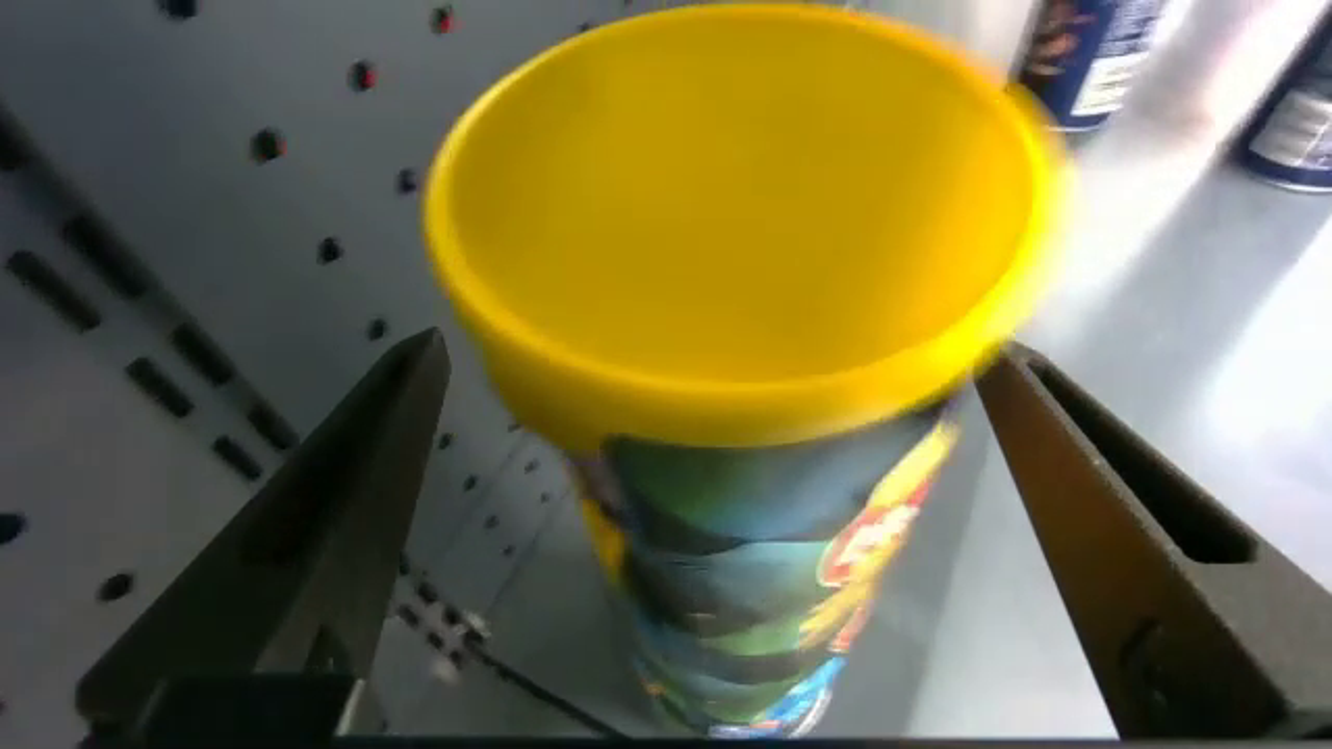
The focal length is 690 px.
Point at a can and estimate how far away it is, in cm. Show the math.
Position in the image: (1089, 48)
Opposite edges: (1032, 38), (1135, 73)
Apparent span = √((1135 - 1032)² + (73 - 38)²) = 109 px
Real span ≈ 5.9 cm
Distance from the camera = focal length × real span / apparent span = 690 × 5.9 / 109 = 37.3 cm
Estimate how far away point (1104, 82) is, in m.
0.385
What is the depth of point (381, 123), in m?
0.155
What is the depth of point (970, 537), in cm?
26.2
